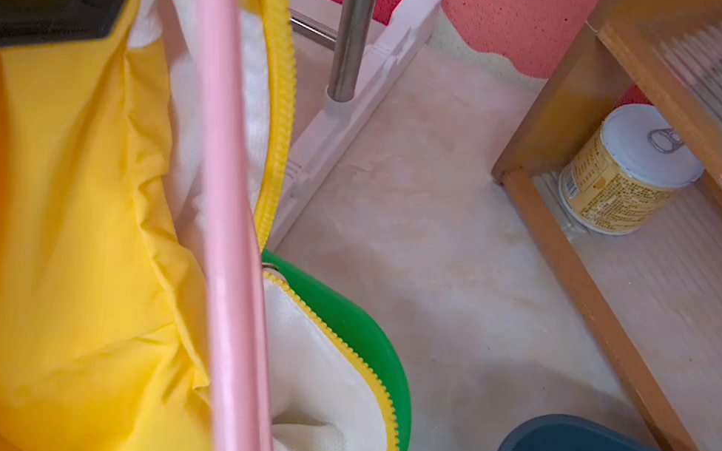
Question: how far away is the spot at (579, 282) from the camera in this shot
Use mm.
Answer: 443 mm

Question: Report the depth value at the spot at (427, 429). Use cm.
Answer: 37.0 cm

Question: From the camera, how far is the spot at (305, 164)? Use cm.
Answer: 41.4 cm

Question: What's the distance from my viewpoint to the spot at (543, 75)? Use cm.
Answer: 59.4 cm

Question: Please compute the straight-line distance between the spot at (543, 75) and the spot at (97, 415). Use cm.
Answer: 54.9 cm

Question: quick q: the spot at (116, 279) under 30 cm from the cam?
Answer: yes

